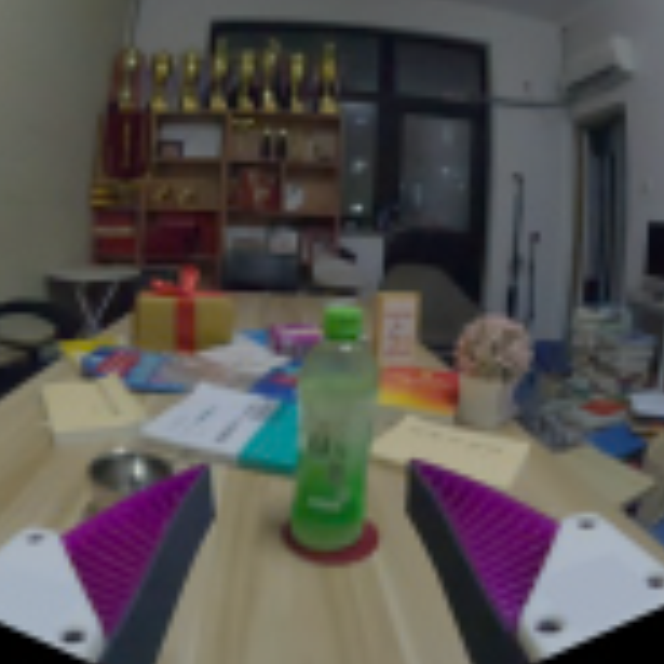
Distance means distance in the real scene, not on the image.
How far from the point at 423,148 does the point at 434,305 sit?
4.113ft

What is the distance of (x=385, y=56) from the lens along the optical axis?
3214 mm

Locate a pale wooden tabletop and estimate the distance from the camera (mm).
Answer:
(305, 628), 294 mm

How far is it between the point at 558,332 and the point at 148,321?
3.781 metres

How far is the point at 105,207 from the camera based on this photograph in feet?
9.814

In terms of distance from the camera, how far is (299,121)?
3135 mm

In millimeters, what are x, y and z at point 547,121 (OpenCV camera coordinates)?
(1876, -1749, 3441)

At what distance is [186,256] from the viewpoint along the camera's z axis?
3.160 metres

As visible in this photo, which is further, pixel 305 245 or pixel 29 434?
pixel 305 245

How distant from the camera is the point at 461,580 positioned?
3.85 inches

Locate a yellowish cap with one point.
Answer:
[342,326]

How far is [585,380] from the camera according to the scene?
2.247m

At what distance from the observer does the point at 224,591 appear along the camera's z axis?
0.327 meters

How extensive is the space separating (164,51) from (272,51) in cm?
81.6

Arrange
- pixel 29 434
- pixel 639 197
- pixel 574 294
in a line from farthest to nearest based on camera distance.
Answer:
pixel 574 294
pixel 639 197
pixel 29 434

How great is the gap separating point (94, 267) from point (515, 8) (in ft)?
12.949

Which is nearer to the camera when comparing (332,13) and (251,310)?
(251,310)

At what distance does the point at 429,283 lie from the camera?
3244 mm

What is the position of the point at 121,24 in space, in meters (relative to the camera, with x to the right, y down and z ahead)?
(-1.581, -2.270, 2.713)
